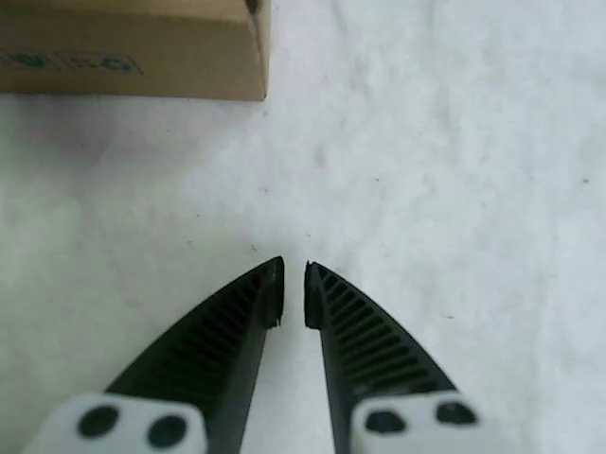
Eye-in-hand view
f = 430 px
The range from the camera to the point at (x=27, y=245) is 15.3 cm.
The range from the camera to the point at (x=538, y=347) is 15.6 cm.
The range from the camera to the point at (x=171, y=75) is 13.9 cm.
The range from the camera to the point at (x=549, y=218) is 16.0 cm.
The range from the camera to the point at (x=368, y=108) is 16.2 cm.
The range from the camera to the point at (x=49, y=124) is 15.7 cm.
